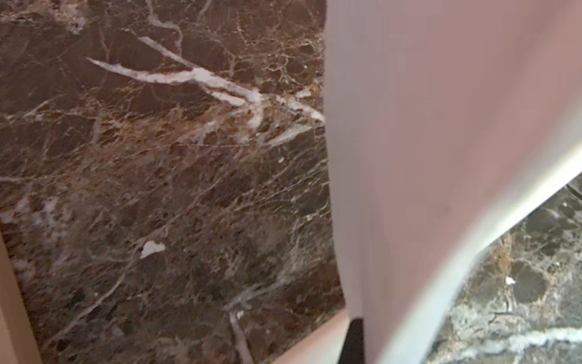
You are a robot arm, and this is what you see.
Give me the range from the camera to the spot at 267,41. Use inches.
~7.7 in

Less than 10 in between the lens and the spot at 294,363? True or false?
true

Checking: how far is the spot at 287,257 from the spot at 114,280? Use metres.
~0.065 m

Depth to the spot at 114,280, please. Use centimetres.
~17.9 cm

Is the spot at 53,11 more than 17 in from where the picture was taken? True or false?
false

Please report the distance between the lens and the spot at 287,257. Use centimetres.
~17.6 cm

